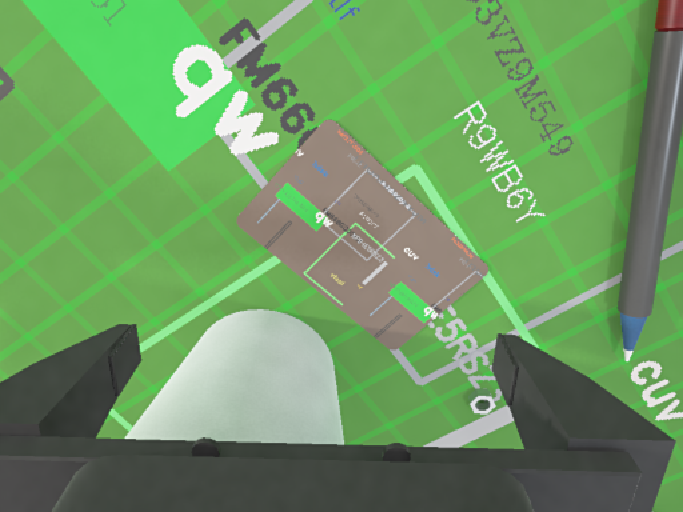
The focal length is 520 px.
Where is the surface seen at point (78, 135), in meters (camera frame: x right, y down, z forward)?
(-0.094, -0.043, 0.185)

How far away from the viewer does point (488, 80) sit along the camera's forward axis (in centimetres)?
17.4

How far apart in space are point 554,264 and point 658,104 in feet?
0.215

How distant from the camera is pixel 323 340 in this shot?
0.219 m

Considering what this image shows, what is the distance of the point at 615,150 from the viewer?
0.182 m

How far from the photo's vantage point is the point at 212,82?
0.176 metres

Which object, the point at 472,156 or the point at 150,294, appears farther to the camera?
the point at 150,294

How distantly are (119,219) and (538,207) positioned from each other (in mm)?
158

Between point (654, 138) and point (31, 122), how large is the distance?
213 millimetres

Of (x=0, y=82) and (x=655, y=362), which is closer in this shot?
(x=0, y=82)

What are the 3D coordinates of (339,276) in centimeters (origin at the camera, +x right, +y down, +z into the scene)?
(-0.1, 0.8, 20.5)

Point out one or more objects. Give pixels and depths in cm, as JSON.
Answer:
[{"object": "cup", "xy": [250, 386], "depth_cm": 15.9}, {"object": "nut", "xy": [482, 406], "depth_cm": 22.8}, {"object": "card", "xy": [360, 238], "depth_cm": 19.8}, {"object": "marker", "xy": [652, 174], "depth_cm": 17.4}]

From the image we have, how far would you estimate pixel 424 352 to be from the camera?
220 mm

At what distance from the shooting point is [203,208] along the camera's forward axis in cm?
19.6

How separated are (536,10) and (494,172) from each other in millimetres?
53

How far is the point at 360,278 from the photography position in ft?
0.672

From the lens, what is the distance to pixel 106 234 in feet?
0.660
